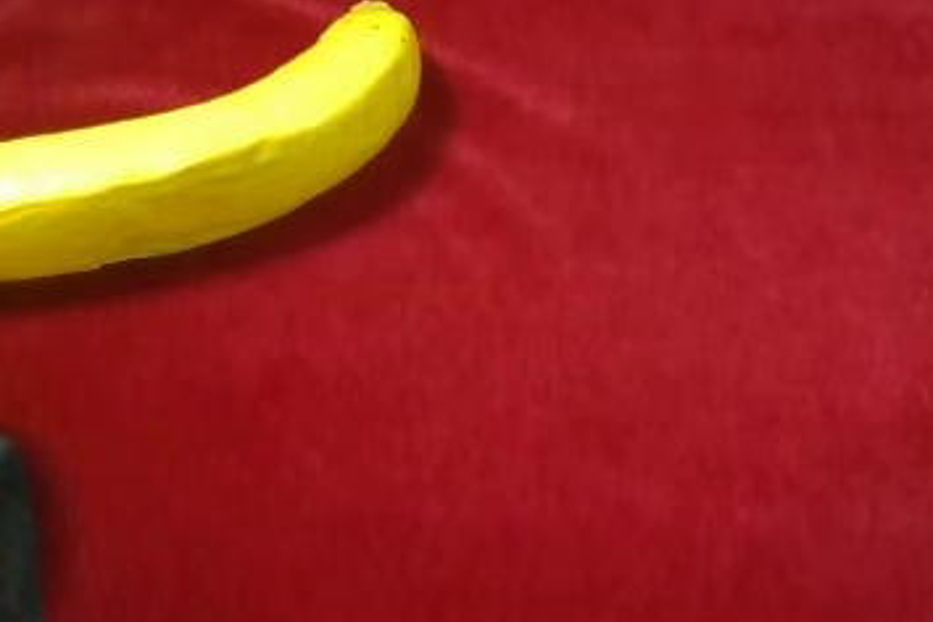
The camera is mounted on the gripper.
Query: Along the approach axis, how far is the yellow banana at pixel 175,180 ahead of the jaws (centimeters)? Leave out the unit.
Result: 30.8
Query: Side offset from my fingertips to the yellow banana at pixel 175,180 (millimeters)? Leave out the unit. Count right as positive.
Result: -112
